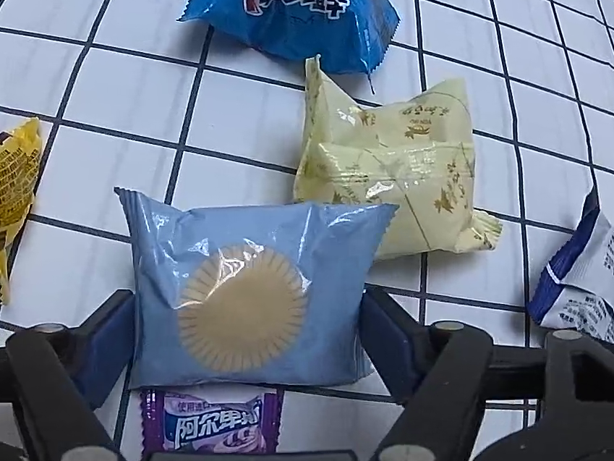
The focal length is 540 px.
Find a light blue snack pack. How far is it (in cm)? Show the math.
Position in the image: (252, 294)
Opposite edges: (244, 382), (255, 206)
Span in the image = √((255 − 244)² + (382 − 206)²) = 176 px
True span ≈ 4.8 cm
Distance from the camera = focal length × true span ÷ span in the image = 540 × 4.8 ÷ 176 = 14.7 cm
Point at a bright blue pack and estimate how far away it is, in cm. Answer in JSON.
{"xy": [295, 8], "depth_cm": 19.3}
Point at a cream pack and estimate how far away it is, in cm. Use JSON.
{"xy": [396, 171], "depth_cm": 15.9}
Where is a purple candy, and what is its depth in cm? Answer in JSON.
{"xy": [210, 429], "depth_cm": 14.3}
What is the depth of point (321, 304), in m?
0.138
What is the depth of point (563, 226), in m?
0.208
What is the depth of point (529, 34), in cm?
26.2
